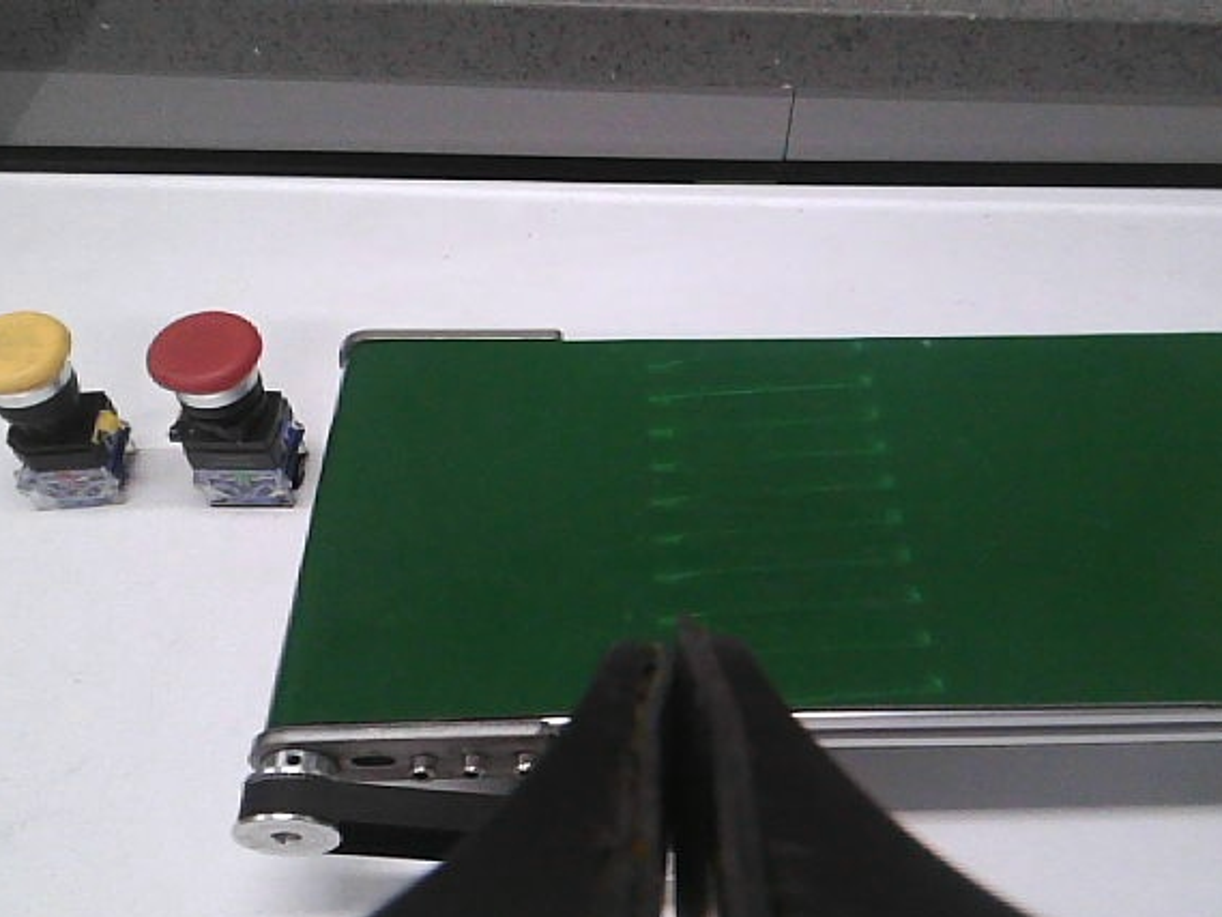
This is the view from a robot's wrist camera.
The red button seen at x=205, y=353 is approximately 37 mm in width.
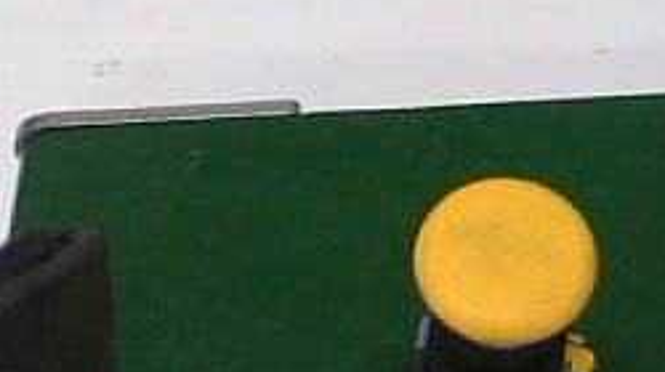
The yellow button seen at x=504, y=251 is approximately 39 mm in width.
